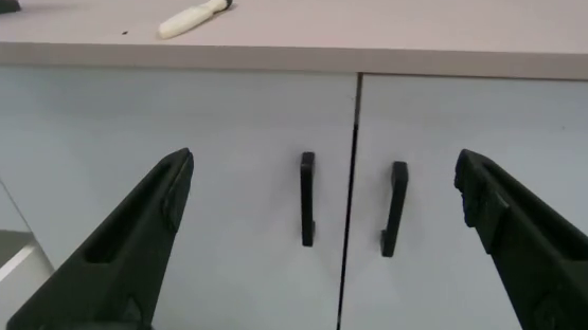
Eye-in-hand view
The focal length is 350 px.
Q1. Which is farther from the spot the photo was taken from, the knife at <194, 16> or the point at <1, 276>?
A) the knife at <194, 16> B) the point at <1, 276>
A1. B) the point at <1, 276>

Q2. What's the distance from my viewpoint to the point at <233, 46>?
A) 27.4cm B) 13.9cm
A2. A) 27.4cm

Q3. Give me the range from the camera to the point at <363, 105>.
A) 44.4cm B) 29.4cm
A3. B) 29.4cm

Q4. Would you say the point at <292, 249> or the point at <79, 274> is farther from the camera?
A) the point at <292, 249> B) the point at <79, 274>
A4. A) the point at <292, 249>

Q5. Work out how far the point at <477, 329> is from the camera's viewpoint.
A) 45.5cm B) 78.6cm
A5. A) 45.5cm

